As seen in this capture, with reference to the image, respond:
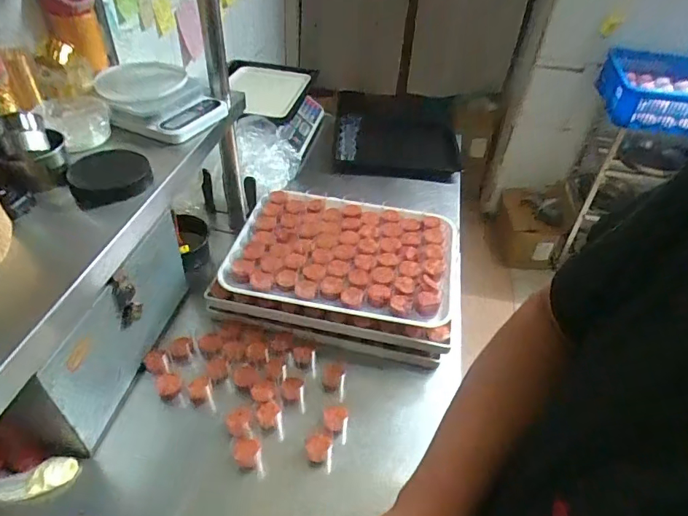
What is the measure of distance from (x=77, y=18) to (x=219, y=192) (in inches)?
16.59

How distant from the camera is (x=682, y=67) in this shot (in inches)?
65.69

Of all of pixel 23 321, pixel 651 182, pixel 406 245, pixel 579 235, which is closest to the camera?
pixel 23 321

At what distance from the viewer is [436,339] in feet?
2.579

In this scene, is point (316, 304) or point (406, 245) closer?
point (316, 304)

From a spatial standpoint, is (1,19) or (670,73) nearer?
(1,19)

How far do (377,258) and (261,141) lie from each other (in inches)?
19.05

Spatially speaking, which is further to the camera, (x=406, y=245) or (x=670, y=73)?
(x=670, y=73)

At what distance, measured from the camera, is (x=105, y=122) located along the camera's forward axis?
734 millimetres

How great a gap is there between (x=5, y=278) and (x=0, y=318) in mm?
64

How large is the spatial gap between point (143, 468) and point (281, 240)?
0.472m

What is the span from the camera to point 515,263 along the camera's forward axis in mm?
2088

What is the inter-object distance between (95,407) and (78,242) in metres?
0.240

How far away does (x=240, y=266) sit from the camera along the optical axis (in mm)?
824

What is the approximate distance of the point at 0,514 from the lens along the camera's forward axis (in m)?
0.625

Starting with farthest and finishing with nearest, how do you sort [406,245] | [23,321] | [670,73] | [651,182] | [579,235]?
[579,235] > [651,182] > [670,73] > [406,245] > [23,321]

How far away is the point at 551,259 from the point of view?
204.6 centimetres

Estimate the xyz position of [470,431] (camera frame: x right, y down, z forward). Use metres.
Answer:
(0.112, 0.153, 0.407)

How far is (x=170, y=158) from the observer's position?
751 mm

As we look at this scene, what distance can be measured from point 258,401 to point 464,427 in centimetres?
42.2

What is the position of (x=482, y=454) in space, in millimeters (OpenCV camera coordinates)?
(116, 164, 386)

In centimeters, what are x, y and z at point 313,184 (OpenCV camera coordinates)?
(-8.5, -20.1, 126.8)

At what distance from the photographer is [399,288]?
0.804 metres
